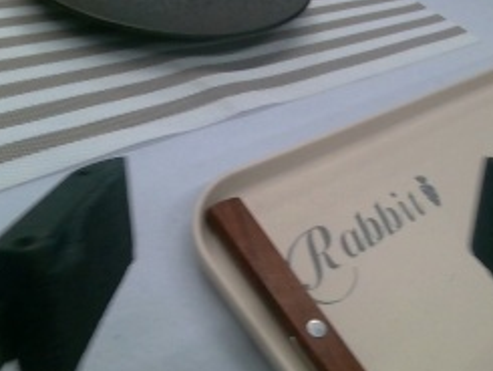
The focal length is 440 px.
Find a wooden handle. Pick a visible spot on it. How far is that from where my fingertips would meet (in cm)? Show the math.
Where the fingertips would meet: pixel (296, 183), depth: about 11.2 cm
Wooden handle: pixel (276, 285), depth: about 15.5 cm
Ahead = object depth - fingertip depth = 15.5 - 11.2 = 4.3 cm
Right of the fingertips: about -0.3 cm
Down from the fingertips: about 3.7 cm
Distance = sqrt(ahead^2 + right^2 + down^2) = sqrt(4.3^2 + (-0.3)^2 + 3.7^2) = 5.7 cm
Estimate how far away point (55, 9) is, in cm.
28.1
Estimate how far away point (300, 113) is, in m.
0.253
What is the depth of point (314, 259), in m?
0.178
